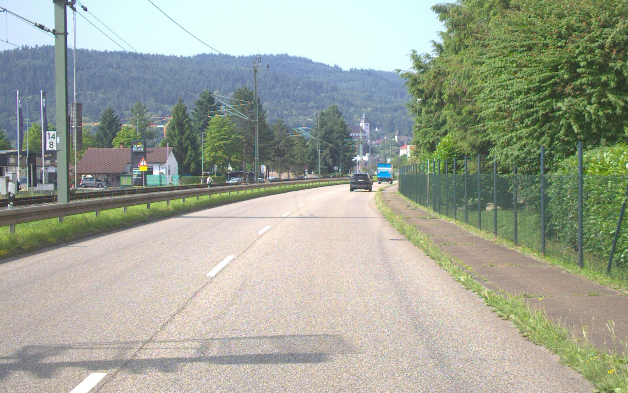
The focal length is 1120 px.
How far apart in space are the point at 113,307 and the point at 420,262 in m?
7.68

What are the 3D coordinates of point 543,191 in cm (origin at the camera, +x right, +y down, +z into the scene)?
(433, -2, 2094)

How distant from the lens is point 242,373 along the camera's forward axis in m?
8.49

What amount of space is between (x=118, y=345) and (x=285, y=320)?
2.23m

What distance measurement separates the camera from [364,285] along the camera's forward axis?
15126 millimetres

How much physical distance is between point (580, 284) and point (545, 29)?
7385 mm

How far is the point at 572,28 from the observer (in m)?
20.0

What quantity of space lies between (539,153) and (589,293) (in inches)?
306

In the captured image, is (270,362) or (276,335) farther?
(276,335)

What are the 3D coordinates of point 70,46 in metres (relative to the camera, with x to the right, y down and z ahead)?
(-7.78, -4.67, 36.04)

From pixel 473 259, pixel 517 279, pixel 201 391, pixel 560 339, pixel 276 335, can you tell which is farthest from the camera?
pixel 473 259

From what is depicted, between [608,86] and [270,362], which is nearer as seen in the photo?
[270,362]

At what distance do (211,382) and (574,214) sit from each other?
1191 cm

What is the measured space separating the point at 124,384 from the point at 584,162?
11473 mm

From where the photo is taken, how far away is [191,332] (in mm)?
10681

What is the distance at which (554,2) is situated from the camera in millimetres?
23787

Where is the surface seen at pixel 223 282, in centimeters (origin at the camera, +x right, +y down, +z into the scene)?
(-121, 122, 1539)

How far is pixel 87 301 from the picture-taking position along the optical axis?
13.1 meters

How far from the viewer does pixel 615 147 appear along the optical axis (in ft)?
58.4

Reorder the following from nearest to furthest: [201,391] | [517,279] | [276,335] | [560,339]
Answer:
[201,391], [560,339], [276,335], [517,279]

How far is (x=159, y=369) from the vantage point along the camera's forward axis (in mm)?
8735

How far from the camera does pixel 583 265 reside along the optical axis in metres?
16.7

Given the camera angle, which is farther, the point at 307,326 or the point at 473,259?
the point at 473,259
